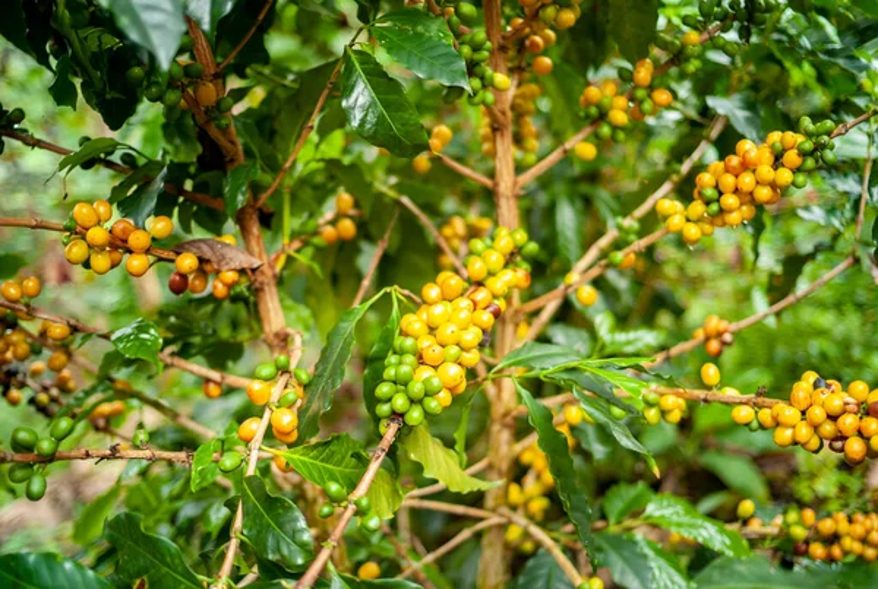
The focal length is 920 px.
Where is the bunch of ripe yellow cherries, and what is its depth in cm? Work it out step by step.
Location: (451, 329)
Opposite edges: (382, 431), (520, 230)
Size in the image = √((520 − 382)² + (431 − 230)²) = 244 px
Actual size ≈ 16.3 cm
Distance = focal length × actual size ÷ size in the image = 920 × 16.3 ÷ 244 = 61.5 cm
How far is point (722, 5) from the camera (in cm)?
70.9
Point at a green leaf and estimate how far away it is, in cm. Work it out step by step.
Location: (561, 466)
Opposite edges: (517, 380), (593, 559)
Size in the image = √((593 − 517)² + (559 − 380)²) = 194 px
Actual size ≈ 13.4 cm
Distance = focal length × actual size ÷ size in the image = 920 × 13.4 ÷ 194 = 63.5 cm
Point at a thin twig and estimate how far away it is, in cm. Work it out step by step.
Location: (634, 215)
Opposite edges: (528, 338), (725, 119)
Size in the image = √((725 − 528)² + (338 − 119)²) = 295 px
Actual size ≈ 25.4 cm
Distance = focal length × actual size ÷ size in the image = 920 × 25.4 ÷ 295 = 79.2 cm
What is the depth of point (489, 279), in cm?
68.1
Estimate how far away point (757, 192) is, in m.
0.670
